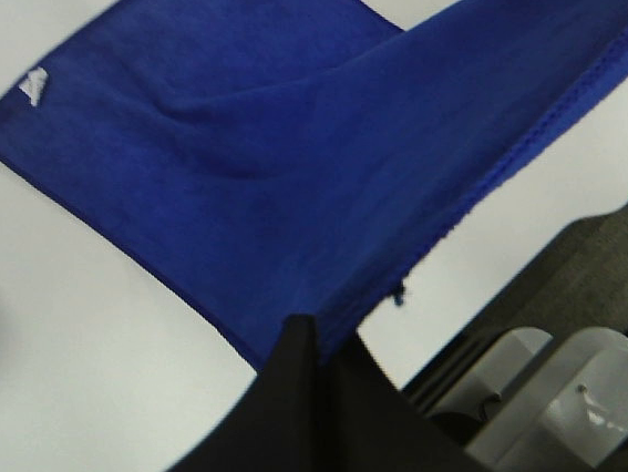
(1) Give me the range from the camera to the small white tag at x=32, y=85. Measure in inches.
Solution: Estimated at 18.6 in.
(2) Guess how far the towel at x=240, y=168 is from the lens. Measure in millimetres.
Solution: Depth: 472 mm.
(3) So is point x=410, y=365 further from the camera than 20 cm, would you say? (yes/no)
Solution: Yes
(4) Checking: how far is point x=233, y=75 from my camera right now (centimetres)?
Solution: The camera is 48.5 cm from point x=233, y=75.
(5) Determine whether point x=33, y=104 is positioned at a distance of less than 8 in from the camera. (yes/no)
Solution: No
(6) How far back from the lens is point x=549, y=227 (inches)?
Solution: It's 19.4 in away.
